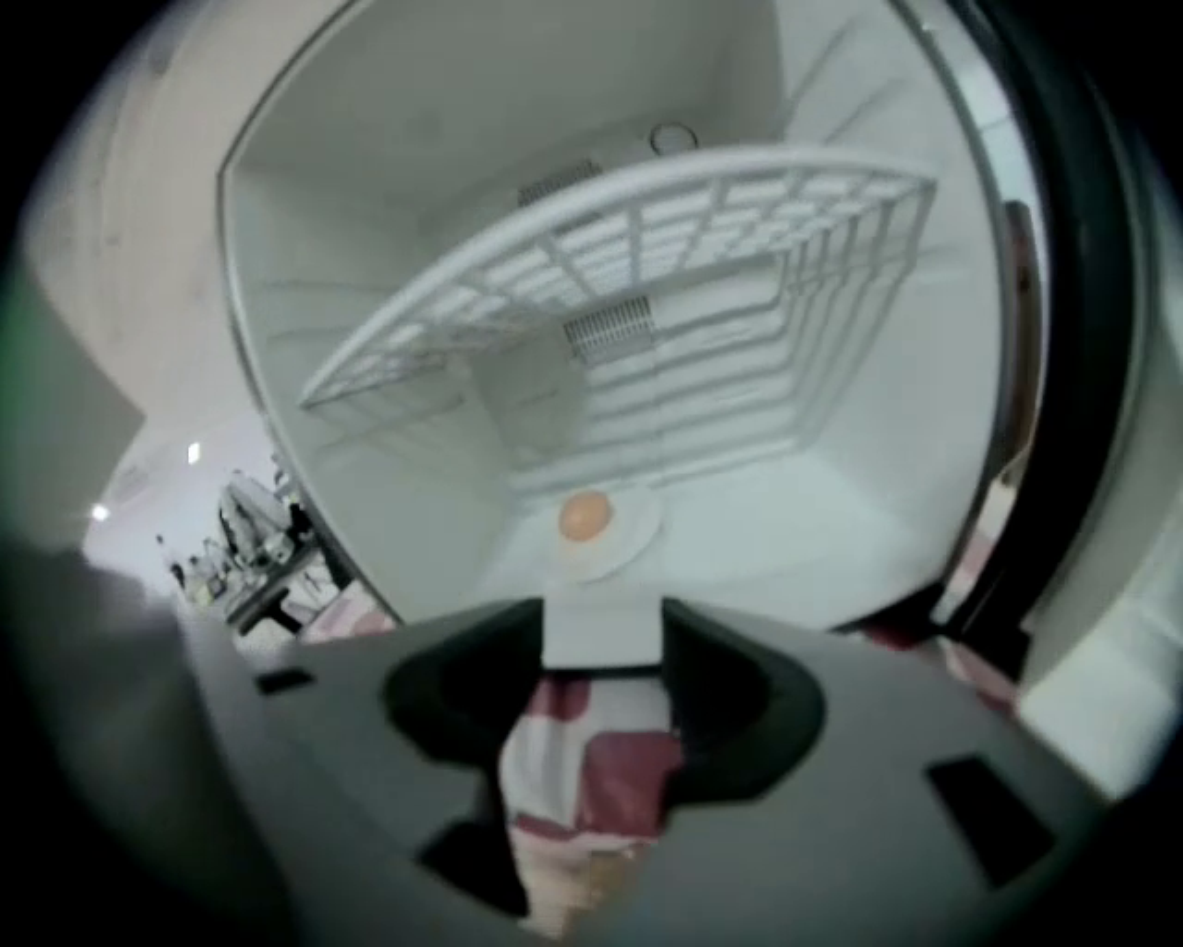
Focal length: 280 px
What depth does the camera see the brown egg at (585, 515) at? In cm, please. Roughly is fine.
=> 26 cm.
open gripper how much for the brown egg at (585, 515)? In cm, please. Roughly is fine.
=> 6 cm.
